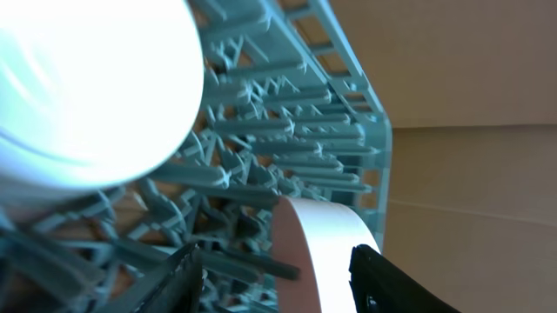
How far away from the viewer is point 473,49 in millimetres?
378

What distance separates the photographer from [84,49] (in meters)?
0.093

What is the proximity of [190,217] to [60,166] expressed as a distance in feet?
0.465

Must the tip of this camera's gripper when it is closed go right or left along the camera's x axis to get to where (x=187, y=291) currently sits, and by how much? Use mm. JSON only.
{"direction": "left", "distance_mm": 26}

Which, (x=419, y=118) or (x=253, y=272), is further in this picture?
(x=419, y=118)

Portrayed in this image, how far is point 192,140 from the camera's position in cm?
21.0

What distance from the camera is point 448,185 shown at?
0.591 meters

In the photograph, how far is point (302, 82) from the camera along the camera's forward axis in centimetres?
33.8

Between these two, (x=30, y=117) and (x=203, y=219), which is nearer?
(x=30, y=117)

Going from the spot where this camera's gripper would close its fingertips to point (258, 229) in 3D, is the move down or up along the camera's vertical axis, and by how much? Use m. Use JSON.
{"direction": "down", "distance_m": 0.038}

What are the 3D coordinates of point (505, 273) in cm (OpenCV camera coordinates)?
(41.4, 21.3, 50.4)

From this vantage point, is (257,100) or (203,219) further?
(257,100)

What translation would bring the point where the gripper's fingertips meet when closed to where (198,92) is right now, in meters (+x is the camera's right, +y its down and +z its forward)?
(-0.036, -0.065, 0.039)

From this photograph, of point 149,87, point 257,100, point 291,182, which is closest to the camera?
point 149,87

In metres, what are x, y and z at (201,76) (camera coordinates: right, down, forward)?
(-0.036, -0.038, 0.136)

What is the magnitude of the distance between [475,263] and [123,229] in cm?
61.1

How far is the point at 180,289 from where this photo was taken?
0.250ft

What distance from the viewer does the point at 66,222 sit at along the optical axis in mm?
159

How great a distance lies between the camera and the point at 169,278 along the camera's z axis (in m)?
0.069

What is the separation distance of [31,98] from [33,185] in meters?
0.028

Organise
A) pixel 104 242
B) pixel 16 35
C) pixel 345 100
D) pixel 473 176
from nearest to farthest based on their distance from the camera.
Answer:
1. pixel 16 35
2. pixel 104 242
3. pixel 345 100
4. pixel 473 176

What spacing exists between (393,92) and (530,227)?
348 millimetres

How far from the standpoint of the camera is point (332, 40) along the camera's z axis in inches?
10.33

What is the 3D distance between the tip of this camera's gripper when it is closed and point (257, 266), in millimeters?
93

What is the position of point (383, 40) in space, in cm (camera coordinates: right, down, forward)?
(14.8, -15.8, 38.6)

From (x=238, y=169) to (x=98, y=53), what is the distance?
16.9cm

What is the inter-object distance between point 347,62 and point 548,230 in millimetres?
510
